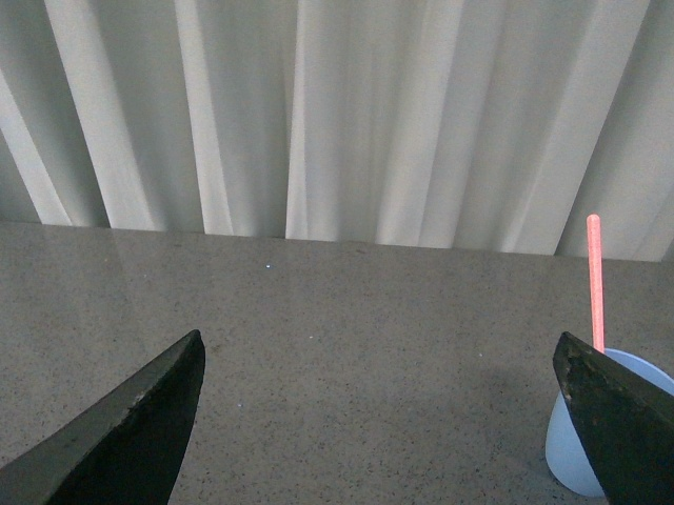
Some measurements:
<question>How much distance separates the camera from the spot at pixel x=640, y=290?</question>
<answer>58.9 cm.</answer>
<question>If I'm looking through this camera, how far away is the spot at pixel x=437, y=466?</question>
<answer>35.5 cm.</answer>
<question>How far off is the spot at pixel x=155, y=430 from whoever took this picture?</question>
<answer>7.6 cm.</answer>
